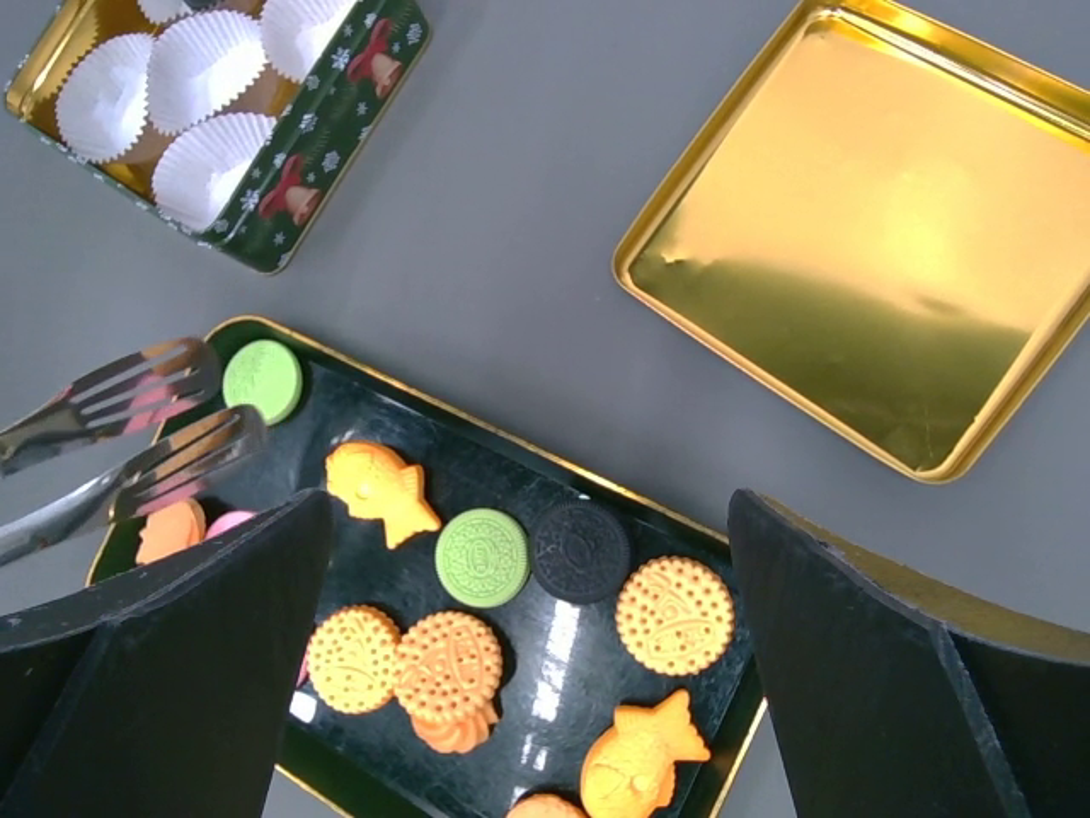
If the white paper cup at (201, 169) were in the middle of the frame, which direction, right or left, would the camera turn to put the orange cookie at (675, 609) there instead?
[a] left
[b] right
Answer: [b]
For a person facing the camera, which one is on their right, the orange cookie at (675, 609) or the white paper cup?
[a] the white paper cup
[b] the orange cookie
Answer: [a]
